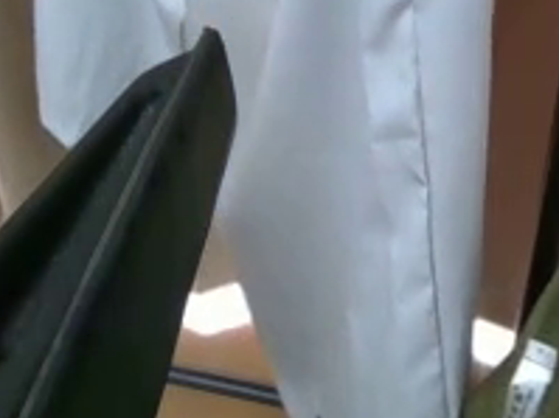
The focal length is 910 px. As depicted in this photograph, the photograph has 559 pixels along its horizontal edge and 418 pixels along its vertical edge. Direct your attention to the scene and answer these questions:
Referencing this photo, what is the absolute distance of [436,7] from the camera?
31.9cm

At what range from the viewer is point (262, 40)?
0.411 meters

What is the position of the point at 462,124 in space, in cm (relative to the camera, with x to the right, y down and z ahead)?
(7.1, -3.3, 34.9)

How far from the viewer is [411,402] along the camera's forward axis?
443mm

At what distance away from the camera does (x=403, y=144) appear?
36.1 cm

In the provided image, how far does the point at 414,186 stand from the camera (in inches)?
14.57

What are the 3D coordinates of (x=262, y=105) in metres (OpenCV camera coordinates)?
(-0.006, -0.048, 0.429)

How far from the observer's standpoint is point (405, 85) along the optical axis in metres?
0.345

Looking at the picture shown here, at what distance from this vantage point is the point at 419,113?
349mm

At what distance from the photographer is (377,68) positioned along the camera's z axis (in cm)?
34.8

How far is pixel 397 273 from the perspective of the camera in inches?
15.74
